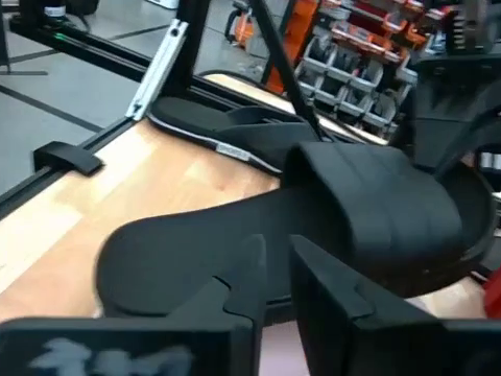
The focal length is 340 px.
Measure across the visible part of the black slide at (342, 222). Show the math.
True size ≈ 23.6 cm
Endpoints: (97, 266), (490, 196)
Size in the image = √((490 − 97)² + (266 − 196)²) = 399 px
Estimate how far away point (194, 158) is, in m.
0.40
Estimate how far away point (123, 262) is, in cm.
18.2
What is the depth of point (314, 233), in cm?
18.7
